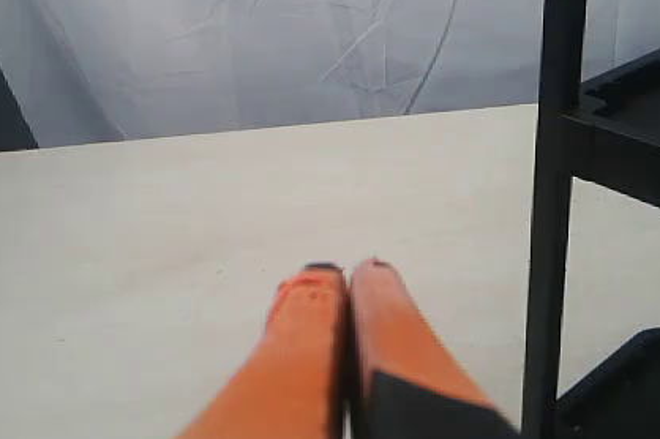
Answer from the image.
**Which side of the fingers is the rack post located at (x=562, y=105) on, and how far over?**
7.9 cm to the right.

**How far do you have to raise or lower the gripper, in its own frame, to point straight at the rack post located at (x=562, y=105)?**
For the arm to point straight at the rack post located at (x=562, y=105), its up/down shift in gripper coordinates is 2.5 cm down.

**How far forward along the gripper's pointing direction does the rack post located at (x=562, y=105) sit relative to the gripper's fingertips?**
The rack post located at (x=562, y=105) is 16.3 cm ahead.

